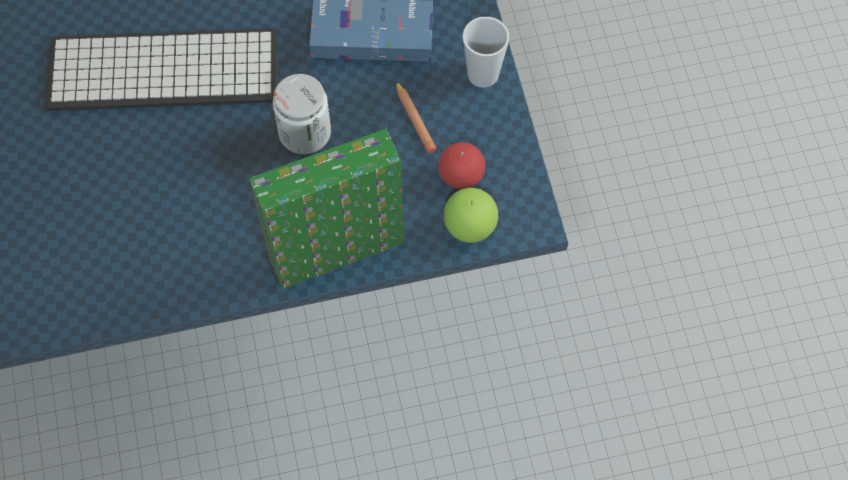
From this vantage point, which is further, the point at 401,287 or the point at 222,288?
the point at 401,287

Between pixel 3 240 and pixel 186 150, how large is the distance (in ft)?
0.99

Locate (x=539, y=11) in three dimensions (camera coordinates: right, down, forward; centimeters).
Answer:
(24.6, -48.8, 294.3)

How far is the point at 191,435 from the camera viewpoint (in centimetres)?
255.9

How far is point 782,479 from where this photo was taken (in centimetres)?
252.7

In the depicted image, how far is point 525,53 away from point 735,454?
936 mm

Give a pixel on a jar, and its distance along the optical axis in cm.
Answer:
(301, 114), 201.7 cm

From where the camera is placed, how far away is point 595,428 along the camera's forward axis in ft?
8.42

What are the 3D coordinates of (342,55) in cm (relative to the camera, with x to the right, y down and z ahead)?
(-12.9, -29.2, 218.1)

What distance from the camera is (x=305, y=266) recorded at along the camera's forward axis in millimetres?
1990

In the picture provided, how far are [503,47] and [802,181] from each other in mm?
970

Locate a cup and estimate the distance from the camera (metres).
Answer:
(485,49), 2.159 metres

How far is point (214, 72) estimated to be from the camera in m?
2.16

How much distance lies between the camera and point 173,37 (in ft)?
7.17

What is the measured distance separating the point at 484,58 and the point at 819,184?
100.7 centimetres

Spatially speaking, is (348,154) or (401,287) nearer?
(348,154)

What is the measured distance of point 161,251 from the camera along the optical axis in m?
2.05

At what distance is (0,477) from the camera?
8.288 ft
